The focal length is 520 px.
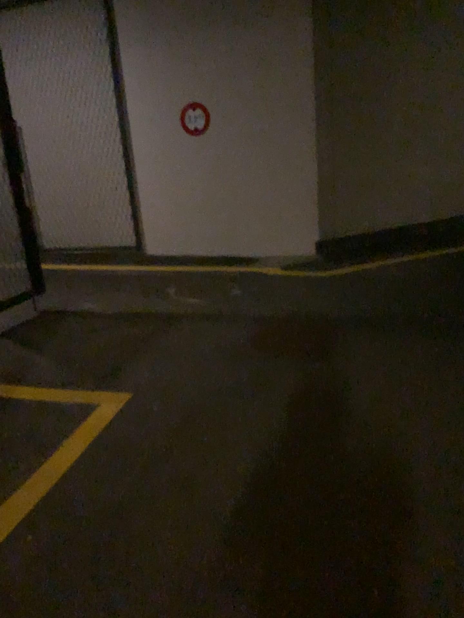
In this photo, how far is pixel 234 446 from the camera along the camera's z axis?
2.67 metres

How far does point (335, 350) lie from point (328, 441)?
124cm

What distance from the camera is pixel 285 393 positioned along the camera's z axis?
10.5ft

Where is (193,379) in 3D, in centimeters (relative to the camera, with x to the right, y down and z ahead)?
(-25, 51, 348)

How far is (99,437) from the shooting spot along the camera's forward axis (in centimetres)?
286

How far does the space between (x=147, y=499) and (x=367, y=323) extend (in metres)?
2.58

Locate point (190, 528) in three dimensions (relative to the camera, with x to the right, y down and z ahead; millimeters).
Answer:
(-163, 924, 2119)

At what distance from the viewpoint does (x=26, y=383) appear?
11.7 ft

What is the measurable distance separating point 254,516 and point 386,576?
571 millimetres

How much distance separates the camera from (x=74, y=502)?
7.68 ft

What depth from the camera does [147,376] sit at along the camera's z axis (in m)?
3.56

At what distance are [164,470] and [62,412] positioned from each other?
953 mm

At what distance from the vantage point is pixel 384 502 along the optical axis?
2.19 m

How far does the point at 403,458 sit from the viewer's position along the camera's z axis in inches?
97.4

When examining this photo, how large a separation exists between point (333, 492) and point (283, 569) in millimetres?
493

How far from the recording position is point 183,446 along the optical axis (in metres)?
2.71

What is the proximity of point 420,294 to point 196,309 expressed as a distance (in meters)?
2.12

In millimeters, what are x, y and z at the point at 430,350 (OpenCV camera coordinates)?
(1404, 337, 3664)

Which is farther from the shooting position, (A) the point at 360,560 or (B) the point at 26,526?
(B) the point at 26,526
